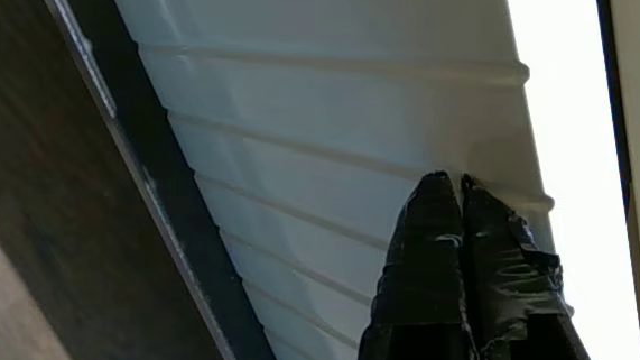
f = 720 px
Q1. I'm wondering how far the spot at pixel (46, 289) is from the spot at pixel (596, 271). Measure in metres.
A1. roughly 0.429 metres

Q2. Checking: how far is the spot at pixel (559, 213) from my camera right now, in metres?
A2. roughly 0.115 metres

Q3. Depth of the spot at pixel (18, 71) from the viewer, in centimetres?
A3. roughly 45.7 centimetres

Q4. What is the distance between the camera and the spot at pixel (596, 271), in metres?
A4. roughly 0.124 metres

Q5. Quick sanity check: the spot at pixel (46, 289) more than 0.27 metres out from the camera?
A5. yes

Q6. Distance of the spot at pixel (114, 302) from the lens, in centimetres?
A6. roughly 51.0 centimetres

